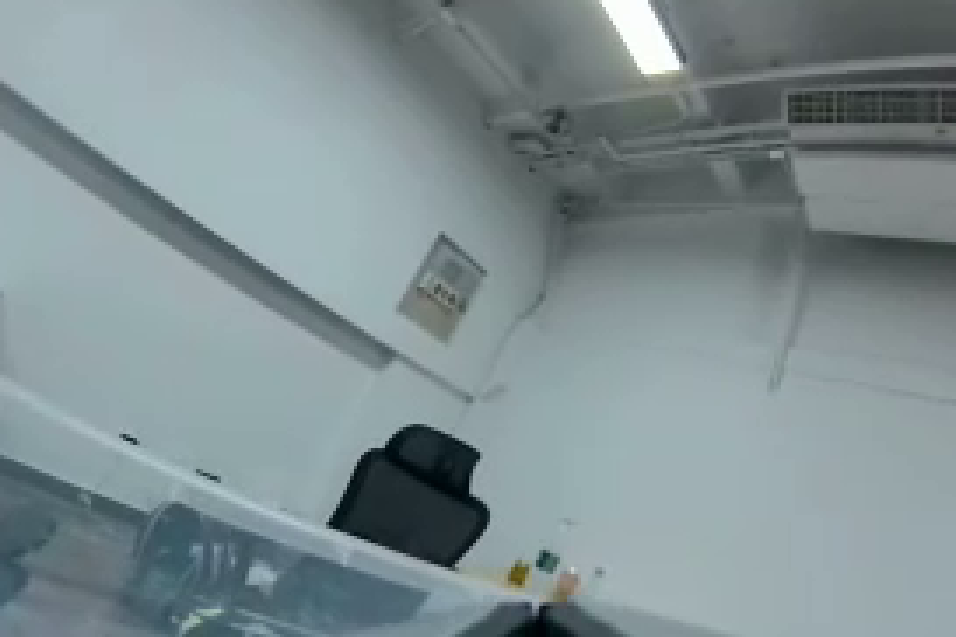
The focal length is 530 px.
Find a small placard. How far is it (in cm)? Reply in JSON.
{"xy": [442, 281], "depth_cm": 319.3}
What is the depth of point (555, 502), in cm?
283.7
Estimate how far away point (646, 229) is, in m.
3.429
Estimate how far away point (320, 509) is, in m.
2.901
